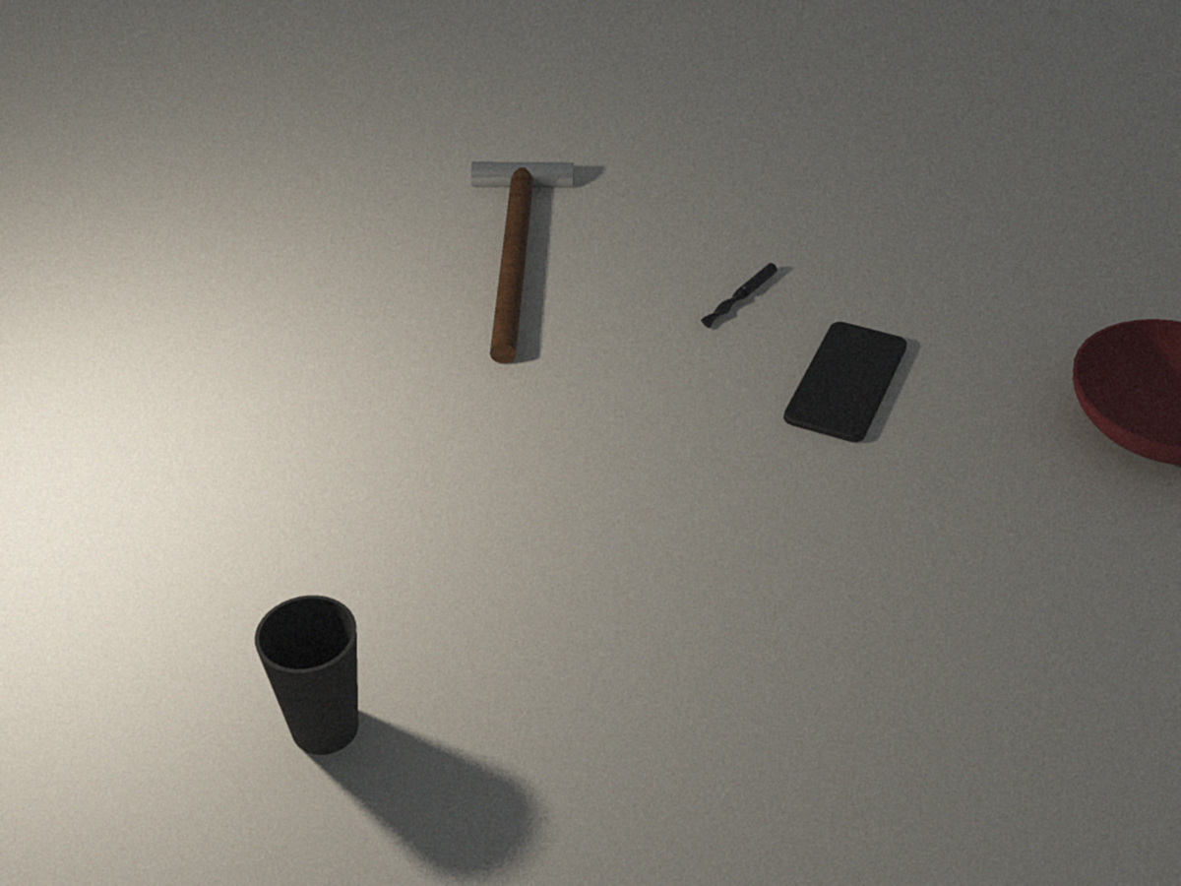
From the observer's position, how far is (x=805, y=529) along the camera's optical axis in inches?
51.16

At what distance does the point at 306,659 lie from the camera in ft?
3.729

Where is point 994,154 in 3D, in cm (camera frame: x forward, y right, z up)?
(172.6, 45.1, 32.3)

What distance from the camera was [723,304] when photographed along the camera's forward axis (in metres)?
1.512

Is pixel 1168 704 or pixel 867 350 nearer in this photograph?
pixel 1168 704

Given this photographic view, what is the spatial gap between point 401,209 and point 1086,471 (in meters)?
0.758

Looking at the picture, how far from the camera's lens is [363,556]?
4.202ft

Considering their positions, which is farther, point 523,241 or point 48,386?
point 523,241

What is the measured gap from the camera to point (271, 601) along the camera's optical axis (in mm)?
1246

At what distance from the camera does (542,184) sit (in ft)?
5.493

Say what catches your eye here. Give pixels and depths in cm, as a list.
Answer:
- cup [318,690]: 107.2 cm

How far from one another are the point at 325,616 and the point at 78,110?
96.3 centimetres

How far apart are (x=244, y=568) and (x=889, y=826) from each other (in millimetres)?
554

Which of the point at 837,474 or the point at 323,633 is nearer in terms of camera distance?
the point at 323,633

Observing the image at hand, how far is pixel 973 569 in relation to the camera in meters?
1.264

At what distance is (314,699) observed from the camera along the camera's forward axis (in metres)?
1.079

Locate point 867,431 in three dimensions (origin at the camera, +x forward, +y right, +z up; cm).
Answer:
(138.5, 24.8, 1.0)

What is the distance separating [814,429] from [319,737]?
529mm
